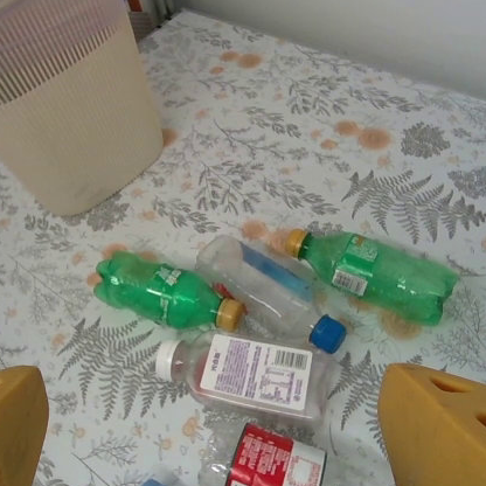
<question>As seen in the picture, which way should the gripper move horizontally to make room between itself and the purple-labelled bottle seen at (251, 373)?
Options: left | right</question>
<answer>left</answer>
<question>Does moving the gripper forward 20 cm result in the fingertips passing the red-labelled bottle seen at (280, 462)?
Options: Yes | No</question>
<answer>Yes</answer>
<question>If the red-labelled bottle seen at (280, 462) were slid to the purple-labelled bottle seen at (251, 373), which way would it move in the image, down or up?
Options: up | down</question>
<answer>up</answer>
